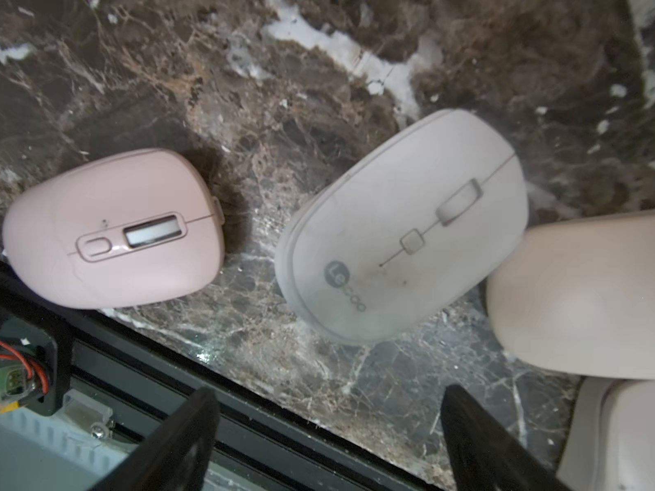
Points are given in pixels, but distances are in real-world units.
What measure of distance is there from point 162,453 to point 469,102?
0.136m

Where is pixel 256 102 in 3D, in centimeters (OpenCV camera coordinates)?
(-2.9, -5.4, 11.2)

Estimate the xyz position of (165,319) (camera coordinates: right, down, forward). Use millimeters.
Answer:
(-90, 39, 154)

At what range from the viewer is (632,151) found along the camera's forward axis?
0.313 feet

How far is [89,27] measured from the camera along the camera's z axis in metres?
0.114

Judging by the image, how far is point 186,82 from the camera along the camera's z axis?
0.375ft

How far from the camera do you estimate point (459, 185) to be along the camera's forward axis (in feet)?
0.291

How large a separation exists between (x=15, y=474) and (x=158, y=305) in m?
0.222

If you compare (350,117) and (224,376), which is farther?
(224,376)

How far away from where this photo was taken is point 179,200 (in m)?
0.107

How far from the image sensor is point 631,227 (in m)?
0.086

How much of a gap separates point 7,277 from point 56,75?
0.388ft

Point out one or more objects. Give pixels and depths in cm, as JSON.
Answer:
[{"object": "white mouse", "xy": [402, 230], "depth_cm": 9.0}, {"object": "pink mouse", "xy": [113, 230], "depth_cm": 10.4}]

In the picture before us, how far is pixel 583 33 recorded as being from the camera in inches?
3.48

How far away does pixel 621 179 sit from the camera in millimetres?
99

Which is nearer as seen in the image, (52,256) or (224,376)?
(52,256)
